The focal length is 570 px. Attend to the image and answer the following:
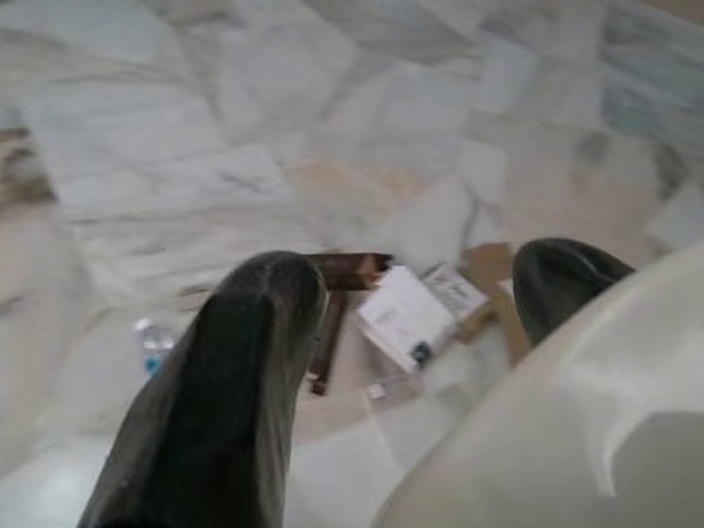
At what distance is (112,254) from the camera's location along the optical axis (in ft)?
3.083

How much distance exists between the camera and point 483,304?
947mm

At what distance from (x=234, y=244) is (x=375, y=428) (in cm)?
39.5

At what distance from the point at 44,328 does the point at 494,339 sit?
2.342 ft

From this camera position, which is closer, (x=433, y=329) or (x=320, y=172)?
(x=433, y=329)

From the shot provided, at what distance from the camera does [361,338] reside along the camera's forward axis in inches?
36.36

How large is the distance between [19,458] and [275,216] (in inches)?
21.84

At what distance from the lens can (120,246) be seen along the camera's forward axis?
95.2 centimetres

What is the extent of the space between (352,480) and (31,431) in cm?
45.1

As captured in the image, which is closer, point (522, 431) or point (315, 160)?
point (522, 431)

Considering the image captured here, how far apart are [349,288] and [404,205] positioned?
0.822 feet

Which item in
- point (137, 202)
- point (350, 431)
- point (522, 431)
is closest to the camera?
point (522, 431)

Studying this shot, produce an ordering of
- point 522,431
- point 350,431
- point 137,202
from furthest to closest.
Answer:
point 137,202 > point 350,431 > point 522,431

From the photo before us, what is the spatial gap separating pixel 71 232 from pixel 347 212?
1.617ft

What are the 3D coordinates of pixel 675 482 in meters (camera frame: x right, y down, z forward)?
(0.042, 0.028, 0.076)

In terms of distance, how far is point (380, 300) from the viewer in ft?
2.922

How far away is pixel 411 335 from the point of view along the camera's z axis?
0.882 m

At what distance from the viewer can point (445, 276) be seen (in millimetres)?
974

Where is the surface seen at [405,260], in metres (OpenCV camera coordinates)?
(0.097, -0.006, 1.033)

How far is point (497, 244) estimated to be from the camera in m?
1.086

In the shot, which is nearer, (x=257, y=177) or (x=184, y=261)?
(x=184, y=261)

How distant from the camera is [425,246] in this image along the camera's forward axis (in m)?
1.062

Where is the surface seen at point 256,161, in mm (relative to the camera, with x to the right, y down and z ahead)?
(-191, -205, 1135)
